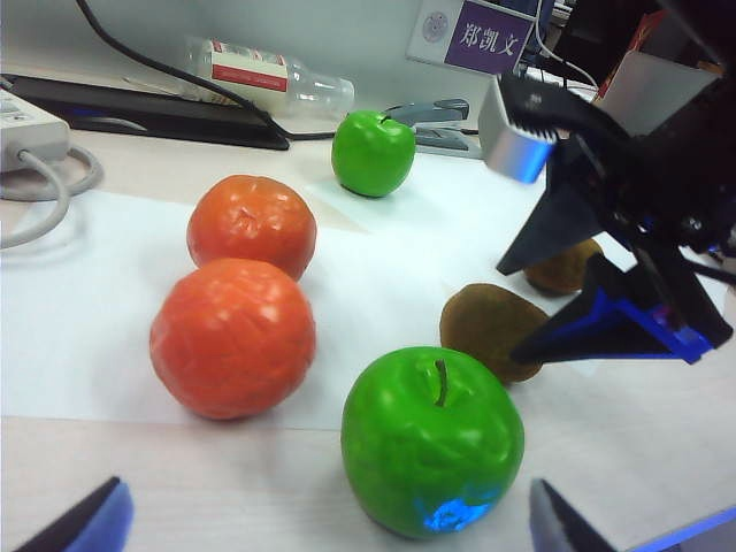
Does moving the green apple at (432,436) rightward, as the camera sees it, eat into the gap between it and the power strip?
Answer: no
If a cloth were dragged sideways across the view toward the right, which would be the final one it met, the dimpled orange-red orange at (234,324) or the green apple?
Answer: the green apple
If the image is split into two equal columns numbered 0 and 1 from the left, which holds the power strip, column 0 or column 1?
Answer: column 0
If the gripper traveled in a straight line from the camera to each object, which trip would be shorter, the green apple or the power strip?
Answer: the green apple
